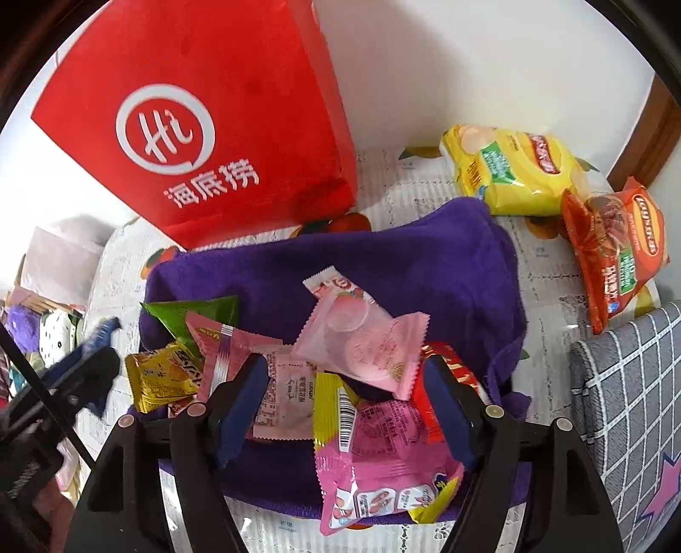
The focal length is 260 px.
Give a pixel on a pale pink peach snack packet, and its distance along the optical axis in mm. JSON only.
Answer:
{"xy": [366, 345], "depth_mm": 156}

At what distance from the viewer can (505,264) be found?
6.57 inches

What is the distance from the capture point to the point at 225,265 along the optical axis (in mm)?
225

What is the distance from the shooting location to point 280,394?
0.548ft

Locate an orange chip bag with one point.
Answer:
(617,251)

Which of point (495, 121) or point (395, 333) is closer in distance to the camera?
point (395, 333)

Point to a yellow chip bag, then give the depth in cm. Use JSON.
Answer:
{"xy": [511, 170], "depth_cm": 18.3}

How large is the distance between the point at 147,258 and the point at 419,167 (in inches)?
15.27

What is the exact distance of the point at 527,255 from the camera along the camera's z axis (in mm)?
201

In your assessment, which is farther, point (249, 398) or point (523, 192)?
point (523, 192)

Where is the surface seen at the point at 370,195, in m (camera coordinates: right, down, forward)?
(0.025, -0.099, 0.261)

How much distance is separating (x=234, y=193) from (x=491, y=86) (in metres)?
0.29

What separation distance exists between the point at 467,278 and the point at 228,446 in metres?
0.18

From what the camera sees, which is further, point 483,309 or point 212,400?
point 483,309

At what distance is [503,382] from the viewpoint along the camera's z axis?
139 millimetres

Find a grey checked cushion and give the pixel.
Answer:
[630,417]

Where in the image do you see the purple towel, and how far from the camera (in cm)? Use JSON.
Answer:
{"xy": [404, 260], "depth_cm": 20.1}

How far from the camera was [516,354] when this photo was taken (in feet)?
0.46

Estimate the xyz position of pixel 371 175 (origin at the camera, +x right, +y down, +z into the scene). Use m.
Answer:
(0.028, -0.126, 0.270)

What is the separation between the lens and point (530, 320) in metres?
0.18

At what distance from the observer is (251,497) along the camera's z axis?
0.14 metres

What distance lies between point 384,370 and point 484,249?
0.369 feet
